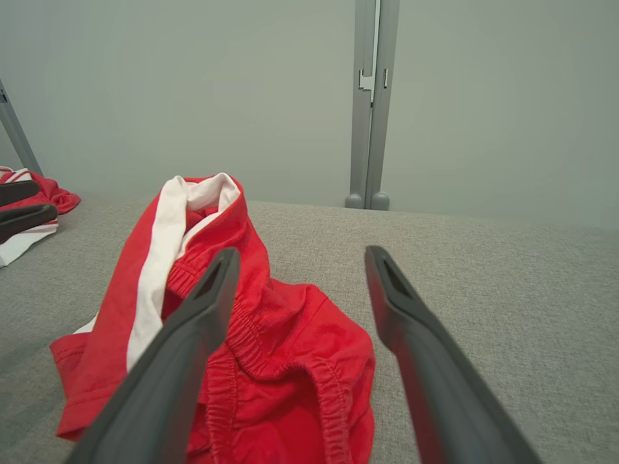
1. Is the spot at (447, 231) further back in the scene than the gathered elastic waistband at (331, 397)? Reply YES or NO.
YES.
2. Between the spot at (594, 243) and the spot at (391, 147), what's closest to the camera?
The spot at (594, 243).
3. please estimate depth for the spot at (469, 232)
About 36.1 cm.
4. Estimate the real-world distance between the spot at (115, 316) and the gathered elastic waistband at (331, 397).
About 12.2 cm.
